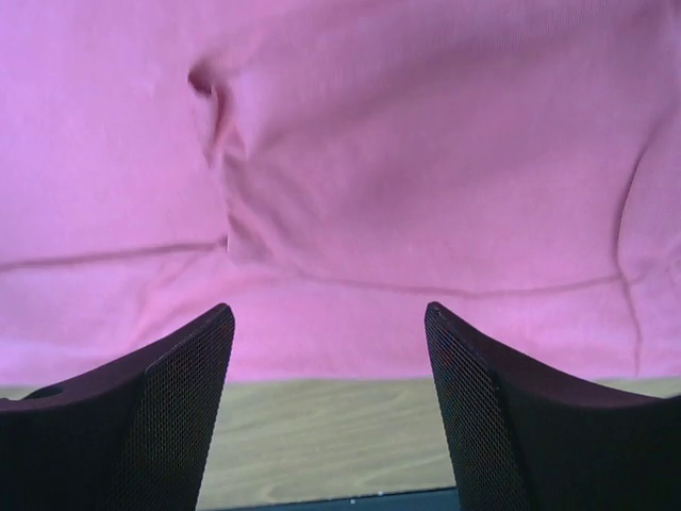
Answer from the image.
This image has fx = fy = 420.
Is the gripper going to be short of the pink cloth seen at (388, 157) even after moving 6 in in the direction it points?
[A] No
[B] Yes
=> [A] No
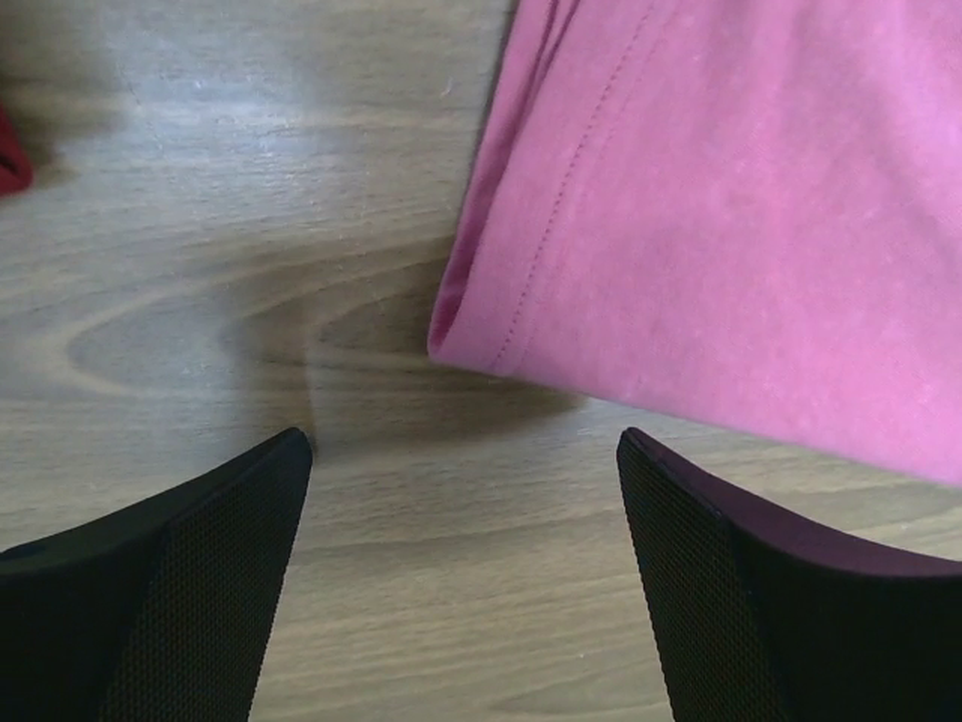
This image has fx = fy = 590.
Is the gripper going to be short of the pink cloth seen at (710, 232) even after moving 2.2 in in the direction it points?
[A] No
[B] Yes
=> [A] No
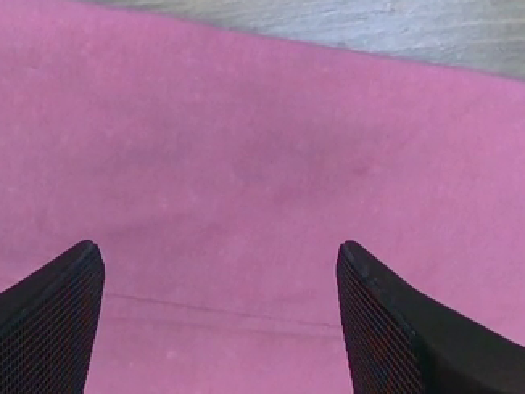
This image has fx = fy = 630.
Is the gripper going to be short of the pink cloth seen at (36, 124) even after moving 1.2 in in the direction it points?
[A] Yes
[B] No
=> [A] Yes
